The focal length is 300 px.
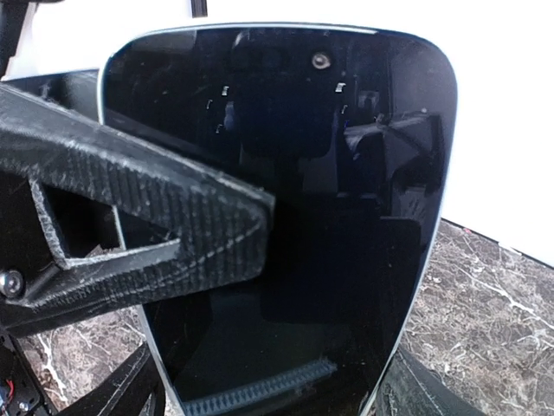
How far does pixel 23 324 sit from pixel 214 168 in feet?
0.208

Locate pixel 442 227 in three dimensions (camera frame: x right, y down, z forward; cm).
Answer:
(36.7, 4.0, 55.2)

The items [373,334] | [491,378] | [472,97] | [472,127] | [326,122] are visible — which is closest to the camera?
[326,122]

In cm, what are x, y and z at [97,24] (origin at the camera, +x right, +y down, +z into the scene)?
(-35.2, -37.7, 45.8)

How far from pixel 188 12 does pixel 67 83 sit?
0.740 metres

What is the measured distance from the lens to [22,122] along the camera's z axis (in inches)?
1.50

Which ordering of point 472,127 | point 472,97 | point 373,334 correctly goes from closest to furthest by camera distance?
point 373,334 < point 472,97 < point 472,127

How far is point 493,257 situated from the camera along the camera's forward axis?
0.481 meters

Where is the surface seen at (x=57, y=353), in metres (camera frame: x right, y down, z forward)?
(-0.333, 0.227, 0.347)

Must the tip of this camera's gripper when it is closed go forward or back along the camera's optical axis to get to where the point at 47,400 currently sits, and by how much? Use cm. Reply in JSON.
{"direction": "forward", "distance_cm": 19.1}

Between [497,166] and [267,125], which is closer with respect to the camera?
[267,125]

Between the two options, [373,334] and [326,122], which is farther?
[373,334]

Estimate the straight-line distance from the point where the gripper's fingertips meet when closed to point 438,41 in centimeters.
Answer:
56.6

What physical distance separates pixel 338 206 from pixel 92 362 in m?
0.458

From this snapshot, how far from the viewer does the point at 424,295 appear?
434 mm

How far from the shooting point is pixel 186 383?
0.078 m

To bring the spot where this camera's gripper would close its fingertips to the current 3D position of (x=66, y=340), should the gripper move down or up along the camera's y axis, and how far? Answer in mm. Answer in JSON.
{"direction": "down", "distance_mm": 158}

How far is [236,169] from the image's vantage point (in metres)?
0.056

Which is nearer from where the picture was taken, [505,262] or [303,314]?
[303,314]

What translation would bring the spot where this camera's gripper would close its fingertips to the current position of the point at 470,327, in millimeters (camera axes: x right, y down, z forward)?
(325, 139, 284)

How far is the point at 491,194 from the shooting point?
1.630 feet

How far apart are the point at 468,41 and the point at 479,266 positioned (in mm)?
417

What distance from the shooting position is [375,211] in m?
0.060

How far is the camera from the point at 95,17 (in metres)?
0.446

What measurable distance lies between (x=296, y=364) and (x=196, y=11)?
80.9 cm

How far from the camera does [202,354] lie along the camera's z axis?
7.4cm

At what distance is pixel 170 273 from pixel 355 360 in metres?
0.060
